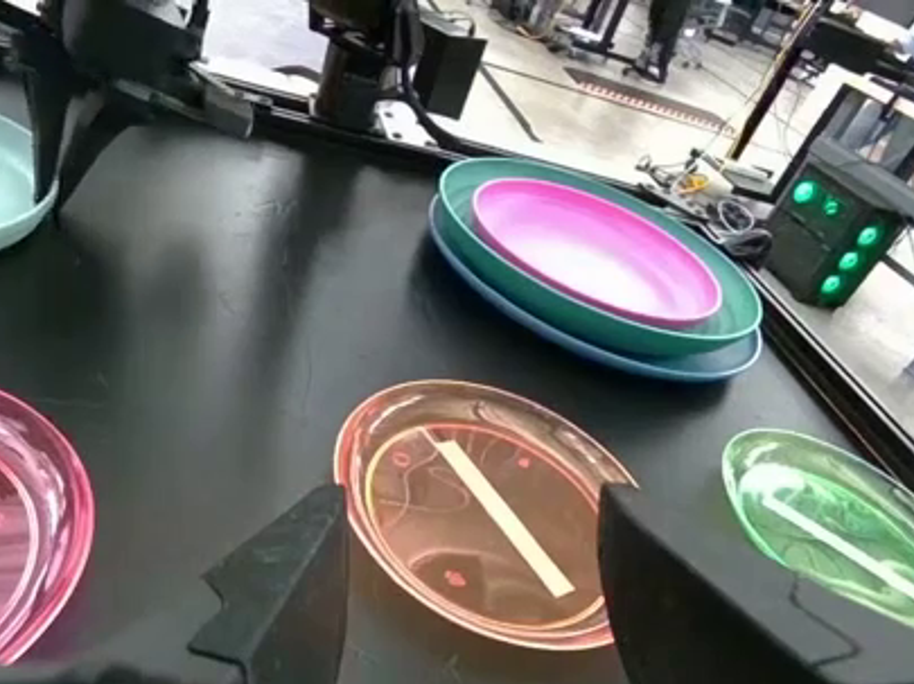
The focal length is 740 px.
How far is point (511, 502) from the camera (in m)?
0.343
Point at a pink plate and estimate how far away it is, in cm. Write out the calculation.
Location: (560, 233)
Edge pixels: (475, 196), (717, 306)
Span in pixels = √((717 − 475)² + (306 − 196)²) = 266 px
Actual span ≈ 19.2 cm
Distance from the camera = focal length × actual span / span in pixels = 740 × 19.2 / 266 = 53.4 cm
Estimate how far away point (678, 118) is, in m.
4.844
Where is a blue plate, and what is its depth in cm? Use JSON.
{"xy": [705, 369], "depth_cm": 47.4}
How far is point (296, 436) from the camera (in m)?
0.335
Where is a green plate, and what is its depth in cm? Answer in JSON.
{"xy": [639, 339], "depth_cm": 45.1}
